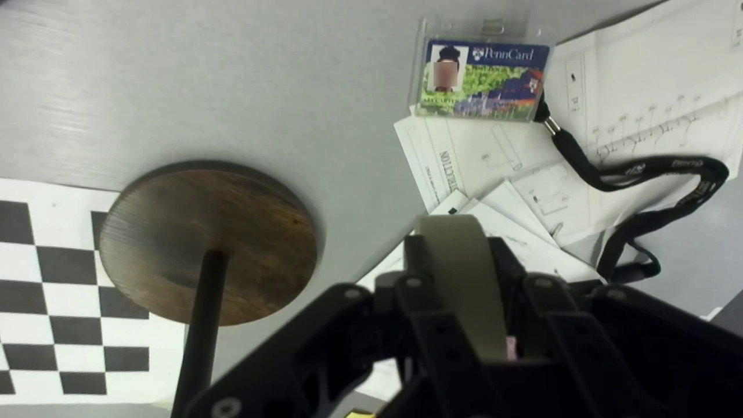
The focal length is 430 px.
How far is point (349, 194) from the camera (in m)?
0.355
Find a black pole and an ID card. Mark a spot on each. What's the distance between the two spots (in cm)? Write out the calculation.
Black pole: at (194, 379), depth ≈ 25.4 cm
ID card: at (480, 80), depth ≈ 30.5 cm
Offset in the image plane ≈ 26.7 cm
Depth offset = 30.5 - 25.4 = 5.1 cm
Straight-line distance = sqrt(offset in the image plane^2 + depth offset^2) = sqrt(26.7^2 + 5.1^2) = 27.2 cm
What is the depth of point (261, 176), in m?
0.326
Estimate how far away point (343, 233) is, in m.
0.378
